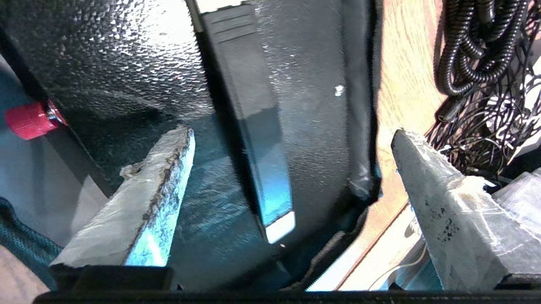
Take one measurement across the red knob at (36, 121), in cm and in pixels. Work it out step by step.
Physical size ≈ 2.4 cm
Opposite edges: (31, 103), (40, 136)
Size in the image = √((40 − 31)² + (136 − 103)²) = 34 px
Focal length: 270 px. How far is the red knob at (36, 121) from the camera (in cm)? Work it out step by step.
Depth = focal length × physical size ÷ size in the image = 270 × 2.4 ÷ 34 = 19.1 cm
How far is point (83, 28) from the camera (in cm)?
18.7
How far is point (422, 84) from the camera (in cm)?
45.6
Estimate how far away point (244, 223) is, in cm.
34.6
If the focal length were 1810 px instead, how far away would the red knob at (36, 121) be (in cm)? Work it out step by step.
Depth = focal length × physical size ÷ size in the image = 1810 × 2.4 ÷ 34 = 127.8 cm
